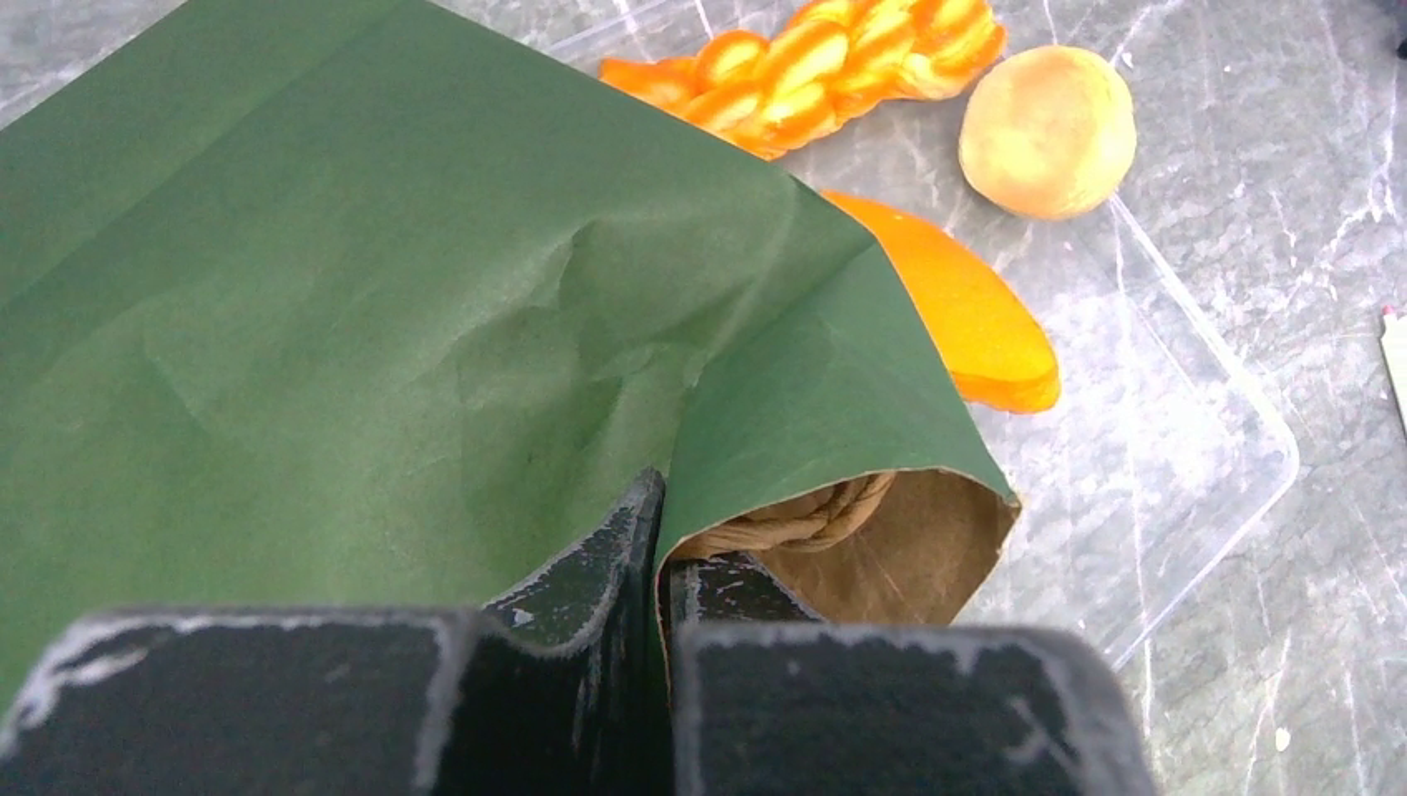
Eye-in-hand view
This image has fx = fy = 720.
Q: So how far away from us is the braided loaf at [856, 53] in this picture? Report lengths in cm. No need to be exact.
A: 34 cm
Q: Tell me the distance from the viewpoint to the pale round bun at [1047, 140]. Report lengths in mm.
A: 334 mm
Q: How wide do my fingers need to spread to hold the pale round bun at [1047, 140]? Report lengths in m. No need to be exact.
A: 0.08 m
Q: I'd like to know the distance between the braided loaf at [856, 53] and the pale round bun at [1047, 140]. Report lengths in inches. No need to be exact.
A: 4 in
